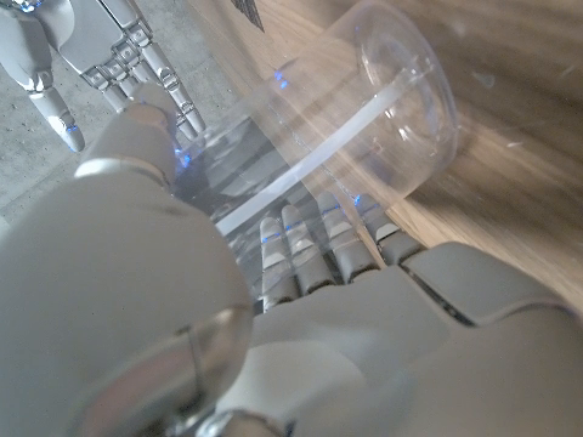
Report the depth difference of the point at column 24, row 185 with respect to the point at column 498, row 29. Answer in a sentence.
The depth of the point at column 24, row 185 exceeds that of the point at column 498, row 29 by 76.0 cm.
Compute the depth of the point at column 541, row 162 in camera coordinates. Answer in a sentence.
The point at column 541, row 162 is at a depth of 8.3 cm.
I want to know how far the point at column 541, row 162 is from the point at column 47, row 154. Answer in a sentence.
The point at column 541, row 162 and the point at column 47, row 154 sit about 105.8 cm from each other.
